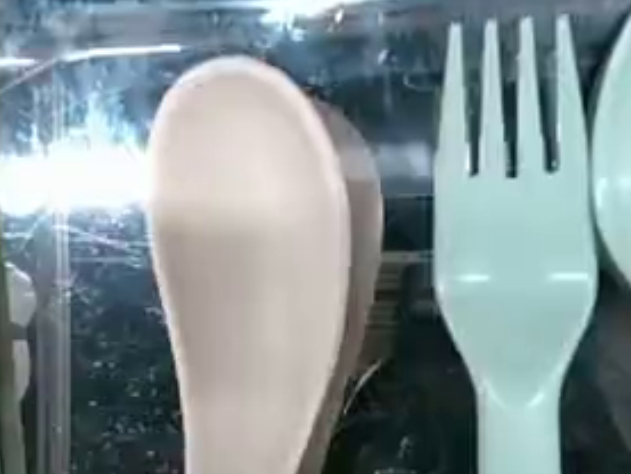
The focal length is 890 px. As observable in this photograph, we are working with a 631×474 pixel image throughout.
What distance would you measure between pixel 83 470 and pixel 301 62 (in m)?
0.087

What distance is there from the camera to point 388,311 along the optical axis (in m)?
0.153

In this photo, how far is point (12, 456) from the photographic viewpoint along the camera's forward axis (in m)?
0.169

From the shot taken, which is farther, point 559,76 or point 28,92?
point 28,92

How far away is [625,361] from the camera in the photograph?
14.5 centimetres

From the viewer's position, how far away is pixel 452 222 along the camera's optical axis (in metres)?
0.143

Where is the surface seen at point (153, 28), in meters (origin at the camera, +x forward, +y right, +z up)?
(0.162, -0.030, 0.038)

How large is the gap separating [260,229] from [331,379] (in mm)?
30

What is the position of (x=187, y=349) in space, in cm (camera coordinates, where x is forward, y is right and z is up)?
(13.3, -1.9, -1.7)

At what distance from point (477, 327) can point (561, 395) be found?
2.0cm

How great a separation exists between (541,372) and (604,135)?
38 millimetres

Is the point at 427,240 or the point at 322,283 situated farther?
the point at 427,240

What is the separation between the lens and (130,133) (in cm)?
16.3

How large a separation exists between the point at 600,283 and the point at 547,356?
0.016m

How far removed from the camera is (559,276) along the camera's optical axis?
0.138 m

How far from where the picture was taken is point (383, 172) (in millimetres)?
153

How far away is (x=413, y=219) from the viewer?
0.500 feet

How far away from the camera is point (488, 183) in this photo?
5.59 inches

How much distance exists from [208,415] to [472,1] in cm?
8.1

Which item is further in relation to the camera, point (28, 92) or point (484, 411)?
point (28, 92)

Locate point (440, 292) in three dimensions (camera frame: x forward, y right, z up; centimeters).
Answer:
(14.3, 2.0, -0.9)
